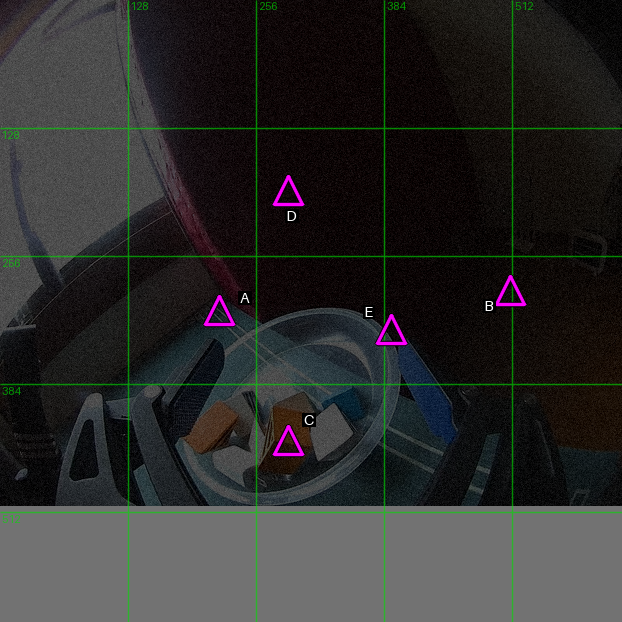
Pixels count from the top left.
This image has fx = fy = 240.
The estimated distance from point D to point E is 45 cm.
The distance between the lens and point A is 51 cm.
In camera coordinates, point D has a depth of 40 cm.
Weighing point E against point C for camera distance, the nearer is point C.
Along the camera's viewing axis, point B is 96 cm out.
